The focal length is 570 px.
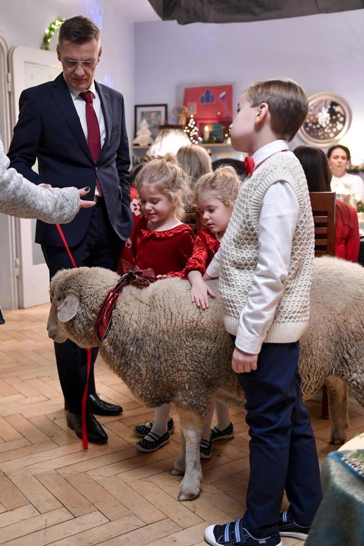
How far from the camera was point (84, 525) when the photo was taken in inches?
77.7

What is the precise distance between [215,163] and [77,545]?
145 inches

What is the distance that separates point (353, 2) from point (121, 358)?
2217 millimetres

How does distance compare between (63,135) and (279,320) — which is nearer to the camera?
(279,320)

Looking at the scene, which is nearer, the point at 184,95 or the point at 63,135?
the point at 63,135

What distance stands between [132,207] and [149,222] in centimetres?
62

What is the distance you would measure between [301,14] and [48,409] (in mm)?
2547

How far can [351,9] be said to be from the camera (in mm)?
2984

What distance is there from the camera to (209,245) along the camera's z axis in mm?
2357

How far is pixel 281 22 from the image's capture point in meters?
7.22

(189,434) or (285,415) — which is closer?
(285,415)

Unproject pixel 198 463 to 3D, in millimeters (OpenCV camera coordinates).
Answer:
(61, 724, 2178)

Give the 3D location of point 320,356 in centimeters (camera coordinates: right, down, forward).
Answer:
(49, 30, 204)

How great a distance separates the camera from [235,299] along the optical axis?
172 centimetres

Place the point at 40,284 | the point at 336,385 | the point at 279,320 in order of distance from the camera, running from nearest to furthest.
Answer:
1. the point at 279,320
2. the point at 336,385
3. the point at 40,284

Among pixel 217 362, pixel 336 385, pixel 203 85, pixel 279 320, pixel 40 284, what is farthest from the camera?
pixel 203 85

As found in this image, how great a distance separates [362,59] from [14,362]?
18.3 feet

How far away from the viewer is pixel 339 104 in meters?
7.12

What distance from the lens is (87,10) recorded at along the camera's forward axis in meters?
6.37

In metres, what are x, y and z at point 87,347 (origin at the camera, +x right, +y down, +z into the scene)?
(-0.38, 0.30, 2.28)

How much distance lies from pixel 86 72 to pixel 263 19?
122cm

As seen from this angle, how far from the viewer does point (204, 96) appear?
25.0 feet

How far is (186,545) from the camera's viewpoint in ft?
6.11
